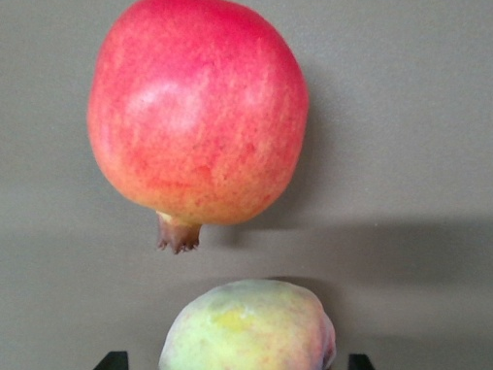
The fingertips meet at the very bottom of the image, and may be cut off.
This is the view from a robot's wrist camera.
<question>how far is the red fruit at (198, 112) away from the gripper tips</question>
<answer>Roughly 10.9 centimetres.</answer>
